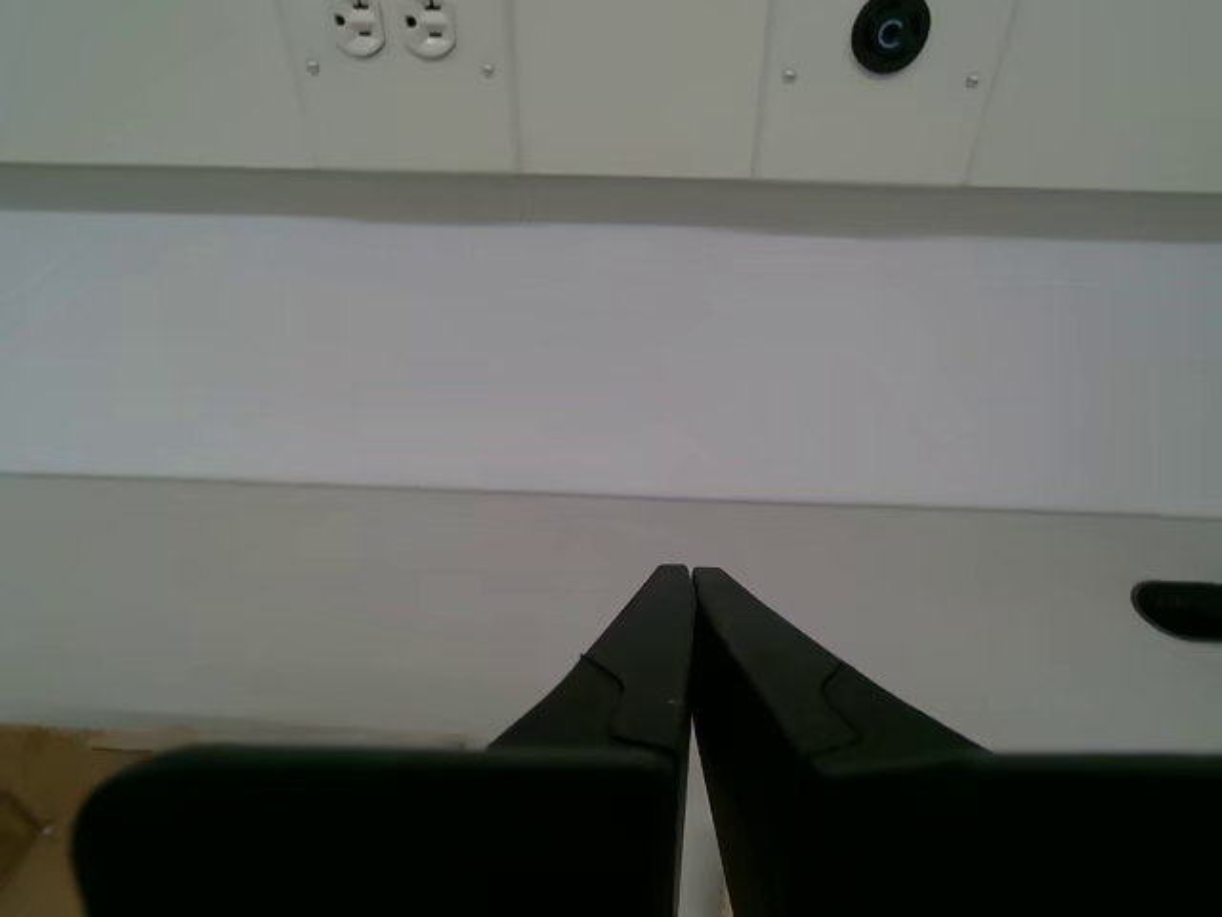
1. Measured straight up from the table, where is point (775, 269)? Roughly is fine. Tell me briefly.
Relative to the table, the height of point (775, 269) is 23 cm.
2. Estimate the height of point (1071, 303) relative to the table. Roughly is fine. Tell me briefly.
Measured up from the table, point (1071, 303) is at 20 cm.
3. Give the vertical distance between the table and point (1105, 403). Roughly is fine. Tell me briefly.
Relative to the table, the height of point (1105, 403) is 12 cm.
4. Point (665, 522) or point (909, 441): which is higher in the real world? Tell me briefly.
The one that's higher is point (909, 441).
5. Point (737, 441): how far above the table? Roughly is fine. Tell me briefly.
Point (737, 441) is 7 cm above the table.
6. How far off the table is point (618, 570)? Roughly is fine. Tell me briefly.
Point (618, 570) is 0 cm above the table.
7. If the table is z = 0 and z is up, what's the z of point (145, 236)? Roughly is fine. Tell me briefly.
Point (145, 236) is 24 cm above the table.
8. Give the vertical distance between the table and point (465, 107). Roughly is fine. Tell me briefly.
Point (465, 107) is 34 cm above the table.
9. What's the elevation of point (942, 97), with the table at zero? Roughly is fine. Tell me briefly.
Relative to the table, the height of point (942, 97) is 35 cm.
